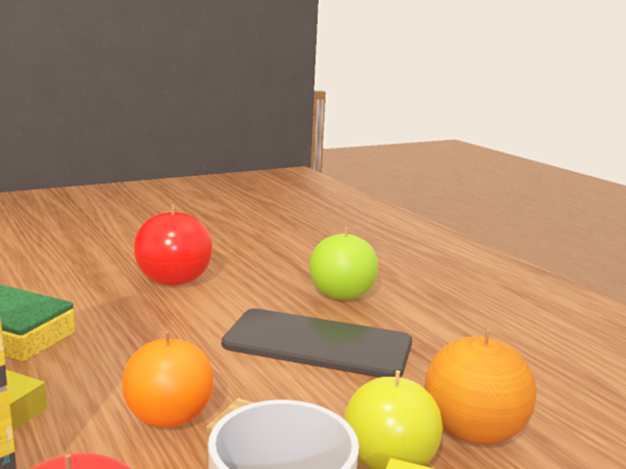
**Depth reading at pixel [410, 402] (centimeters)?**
42.5 centimetres

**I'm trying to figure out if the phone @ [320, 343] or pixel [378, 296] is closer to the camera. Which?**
the phone @ [320, 343]

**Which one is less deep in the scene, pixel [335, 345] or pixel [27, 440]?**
pixel [27, 440]

